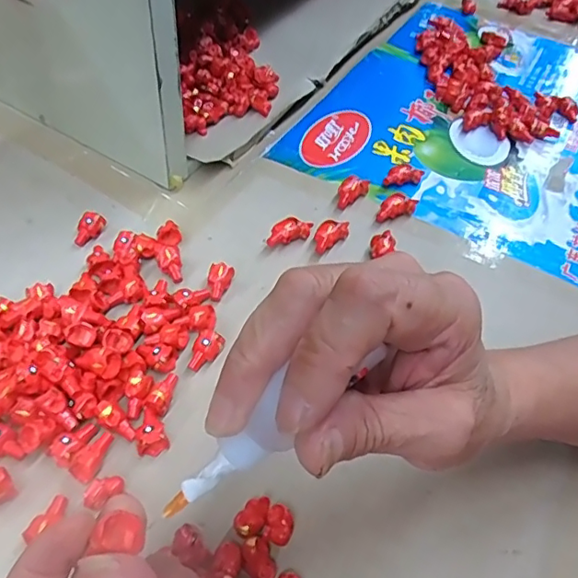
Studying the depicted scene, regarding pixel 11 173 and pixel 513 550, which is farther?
pixel 11 173

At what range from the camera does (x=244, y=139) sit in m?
0.461

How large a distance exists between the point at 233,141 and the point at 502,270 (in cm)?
24.3

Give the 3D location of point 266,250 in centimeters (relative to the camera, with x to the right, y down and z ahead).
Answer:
(-1.7, -2.8, 39.4)

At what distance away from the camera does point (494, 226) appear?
0.432 meters

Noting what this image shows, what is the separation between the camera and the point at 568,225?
44.1 centimetres

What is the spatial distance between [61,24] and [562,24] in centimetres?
61.8

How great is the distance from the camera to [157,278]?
37.4cm

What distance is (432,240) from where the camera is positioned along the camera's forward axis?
16.27 inches

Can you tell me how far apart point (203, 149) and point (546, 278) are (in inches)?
11.37

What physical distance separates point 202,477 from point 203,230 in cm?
25.7

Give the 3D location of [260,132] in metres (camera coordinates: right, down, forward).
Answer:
(-0.025, -0.137, 0.471)

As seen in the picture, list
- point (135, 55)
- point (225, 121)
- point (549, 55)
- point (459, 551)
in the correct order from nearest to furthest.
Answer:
point (459, 551)
point (135, 55)
point (225, 121)
point (549, 55)

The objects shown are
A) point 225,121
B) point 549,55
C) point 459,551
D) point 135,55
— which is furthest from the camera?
point 549,55

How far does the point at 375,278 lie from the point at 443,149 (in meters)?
0.386

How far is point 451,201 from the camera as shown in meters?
0.451

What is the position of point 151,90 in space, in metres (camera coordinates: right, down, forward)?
(-0.097, -0.140, 0.378)

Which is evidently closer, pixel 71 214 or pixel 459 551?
pixel 459 551

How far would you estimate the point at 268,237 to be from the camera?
15.53 inches

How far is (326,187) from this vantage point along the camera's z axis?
0.447m

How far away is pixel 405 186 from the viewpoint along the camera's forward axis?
17.86 inches

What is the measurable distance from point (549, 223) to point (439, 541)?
11.13 inches

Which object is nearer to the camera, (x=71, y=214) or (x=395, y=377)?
(x=395, y=377)
